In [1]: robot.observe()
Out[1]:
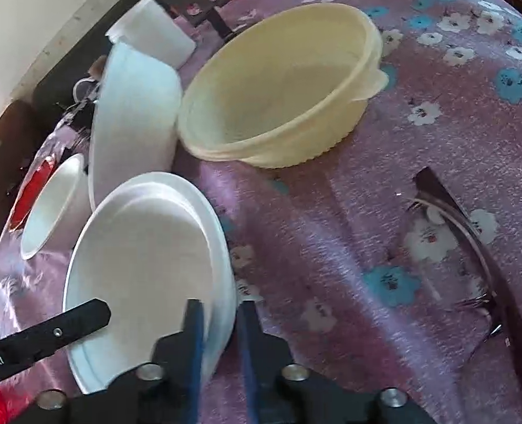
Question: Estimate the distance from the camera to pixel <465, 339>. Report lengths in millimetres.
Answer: 106

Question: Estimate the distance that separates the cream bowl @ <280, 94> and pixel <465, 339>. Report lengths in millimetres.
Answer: 214

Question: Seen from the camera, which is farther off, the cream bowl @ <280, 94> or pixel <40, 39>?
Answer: pixel <40, 39>

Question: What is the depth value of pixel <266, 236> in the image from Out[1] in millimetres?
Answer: 181

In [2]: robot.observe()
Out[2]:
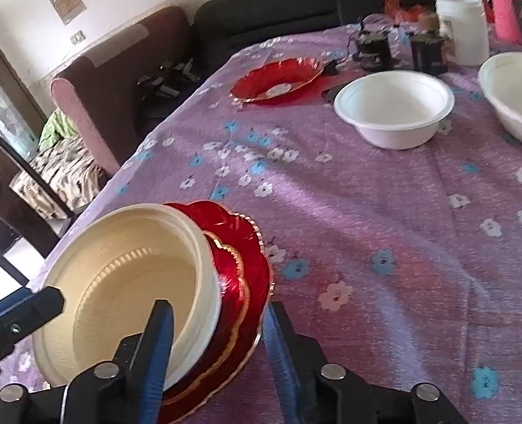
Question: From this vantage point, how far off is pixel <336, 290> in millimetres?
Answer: 227

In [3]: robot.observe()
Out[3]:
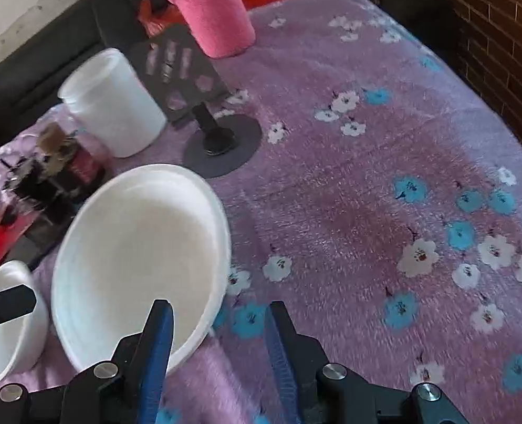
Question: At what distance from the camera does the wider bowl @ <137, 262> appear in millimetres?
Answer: 234

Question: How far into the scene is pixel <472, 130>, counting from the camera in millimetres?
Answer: 215

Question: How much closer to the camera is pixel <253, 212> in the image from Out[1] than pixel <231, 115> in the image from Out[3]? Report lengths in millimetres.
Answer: 134

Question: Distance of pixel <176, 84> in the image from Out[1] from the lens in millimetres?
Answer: 225

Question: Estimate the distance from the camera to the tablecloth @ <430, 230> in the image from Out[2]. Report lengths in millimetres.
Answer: 237

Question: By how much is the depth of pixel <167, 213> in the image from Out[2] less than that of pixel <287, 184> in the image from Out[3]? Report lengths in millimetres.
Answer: 45

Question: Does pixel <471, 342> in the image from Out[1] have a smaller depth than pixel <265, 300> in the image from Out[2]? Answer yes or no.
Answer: yes

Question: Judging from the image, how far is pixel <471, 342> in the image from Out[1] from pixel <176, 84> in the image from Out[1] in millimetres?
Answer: 243

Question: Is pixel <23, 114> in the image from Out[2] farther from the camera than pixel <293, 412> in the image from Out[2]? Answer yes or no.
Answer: yes

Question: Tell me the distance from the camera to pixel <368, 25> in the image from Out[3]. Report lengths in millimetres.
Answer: 334

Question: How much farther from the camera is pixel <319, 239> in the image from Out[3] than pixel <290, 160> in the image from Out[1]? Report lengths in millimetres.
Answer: 33

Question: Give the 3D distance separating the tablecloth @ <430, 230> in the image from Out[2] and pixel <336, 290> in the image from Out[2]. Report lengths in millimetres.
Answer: 94

